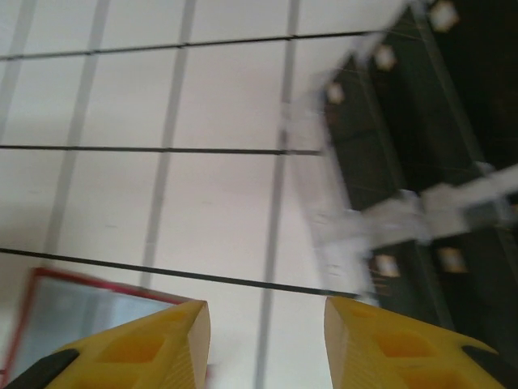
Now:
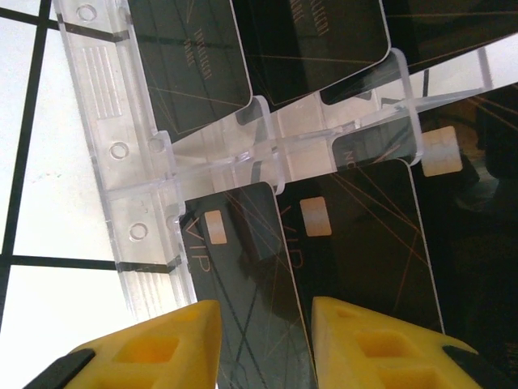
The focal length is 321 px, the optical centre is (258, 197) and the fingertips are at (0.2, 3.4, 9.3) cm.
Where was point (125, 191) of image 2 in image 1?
[327, 243]
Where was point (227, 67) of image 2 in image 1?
[385, 171]
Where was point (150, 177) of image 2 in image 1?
[342, 235]
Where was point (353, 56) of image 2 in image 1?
[453, 165]
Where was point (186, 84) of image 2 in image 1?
[364, 181]
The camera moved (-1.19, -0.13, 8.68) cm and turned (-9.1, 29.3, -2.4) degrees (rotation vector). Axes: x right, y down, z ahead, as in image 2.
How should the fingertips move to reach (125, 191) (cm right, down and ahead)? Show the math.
Same point in image 1: (327, 243)
Lens distortion: small
Corrected for the turn = (327, 243) rotated by (9.1, -29.3, 2.4) degrees = (158, 190)
Disparity in x = 158 - 125 = 33 px
Pixels from centre = 158 - 258 = -100 px
Depth = (focal length * move right - pixels from centre * move ahead) / disparity = (321 * (-1.19) - (-100) * 8.68) / 33 = (-381.99 - (-868)) / 33 = 486.01 / 33 = 14.7 cm
Right of the camera = (x - centre x) * depth / focal length = (125 - 258) * 14.7 / 321 = -6.1 cm
Down from the camera = (y - centre y) * depth / focal length = (191 - 197) * 14.7 / 321 = -0.3 cm
Offset = (right, down, depth) - fingertips = (-6.1, -0.3, 14.7) - (0.2, 3.4, 9.3) = (-6.3, -3.7, 5.4) cm
Between the fingers? no
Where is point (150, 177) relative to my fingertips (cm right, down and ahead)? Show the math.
Same point in image 1: (342, 235)
Lens distortion: small, but the point shifts too little to triangulate reliably
Depth ~ 14.3 cm
Right of the camera = (x - centre x) * depth / focal length = (150 - 258) * 14.3 / 321 = -4.8 cm
Down from the camera = (y - centre y) * depth / focal length = (177 - 197) * 14.3 / 321 = -0.9 cm
Offset = (right, down, depth) - fingertips = (-4.8, -0.9, 14.3) - (0.2, 3.4, 9.3) = (-5.0, -4.3, 5.0) cm
Between the fingers? no
